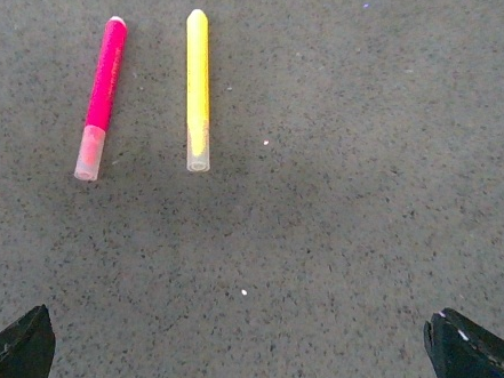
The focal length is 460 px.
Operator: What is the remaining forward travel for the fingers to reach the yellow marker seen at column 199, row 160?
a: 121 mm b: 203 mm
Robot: b
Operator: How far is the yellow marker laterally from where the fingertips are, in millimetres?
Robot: Left by 7 mm.
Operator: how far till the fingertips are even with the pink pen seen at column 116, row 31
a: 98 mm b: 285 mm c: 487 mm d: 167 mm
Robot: b
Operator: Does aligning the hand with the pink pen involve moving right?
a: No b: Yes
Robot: a
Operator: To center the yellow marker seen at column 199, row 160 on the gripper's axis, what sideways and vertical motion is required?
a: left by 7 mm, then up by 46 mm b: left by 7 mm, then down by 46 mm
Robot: b
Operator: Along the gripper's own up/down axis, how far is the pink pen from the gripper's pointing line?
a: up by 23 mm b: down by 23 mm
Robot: a
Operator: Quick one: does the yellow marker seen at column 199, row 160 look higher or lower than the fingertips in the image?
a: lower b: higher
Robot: b
